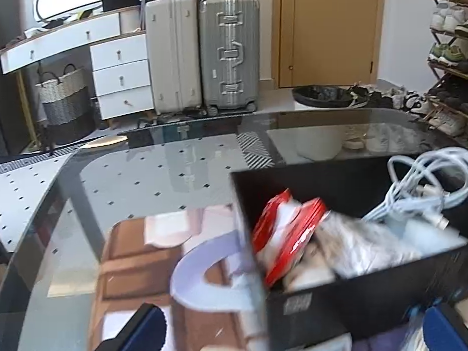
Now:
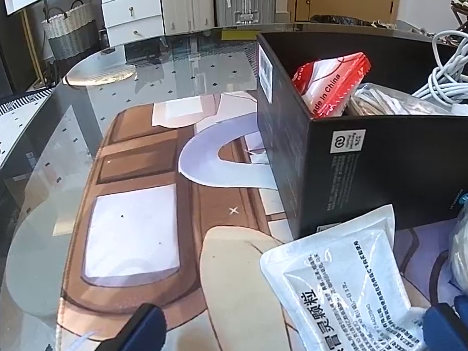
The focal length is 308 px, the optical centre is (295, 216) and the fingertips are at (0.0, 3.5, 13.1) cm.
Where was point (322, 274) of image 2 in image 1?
out of view
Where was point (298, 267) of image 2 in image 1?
out of view
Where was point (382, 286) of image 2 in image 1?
out of view
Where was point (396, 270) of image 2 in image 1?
out of view
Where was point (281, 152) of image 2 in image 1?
[254, 286]
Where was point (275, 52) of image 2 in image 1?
[243, 196]
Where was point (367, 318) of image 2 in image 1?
out of view
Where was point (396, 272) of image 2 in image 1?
out of view
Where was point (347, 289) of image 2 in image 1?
out of view
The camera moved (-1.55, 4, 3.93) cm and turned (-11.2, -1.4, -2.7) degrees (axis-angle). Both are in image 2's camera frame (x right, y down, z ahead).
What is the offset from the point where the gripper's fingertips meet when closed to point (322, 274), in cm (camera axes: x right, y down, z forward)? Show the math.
Same point in image 1: out of view, so can't triangulate
Depth by eye ≈ 13.1 cm
Right of the camera = (x - centre x) × depth / focal length = (322 - 295) × 13.1 / 308 = 1.1 cm
Down from the camera = (y - centre y) × depth / focal length = (274 - 216) × 13.1 / 308 = 2.5 cm
Offset = (right, down, depth) - fingertips = (1.1, 2.5, 13.1) - (0.0, 3.5, 13.1) = (1.1, -1.0, 0.0) cm
Would closing now pinch that exact spot? yes
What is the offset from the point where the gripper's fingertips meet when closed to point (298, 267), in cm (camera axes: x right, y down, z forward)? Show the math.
Same point in image 1: out of view, so can't triangulate
Depth by eye ≈ 13.3 cm
Right of the camera = (x - centre x) × depth / focal length = (298 - 295) × 13.3 / 308 = 0.1 cm
Down from the camera = (y - centre y) × depth / focal length = (267 - 216) × 13.3 / 308 = 2.2 cm
Offset = (right, down, depth) - fingertips = (0.1, 2.2, 13.3) - (0.0, 3.5, 13.1) = (0.1, -1.3, 0.2) cm
Would closing now pinch that exact spot? maybe
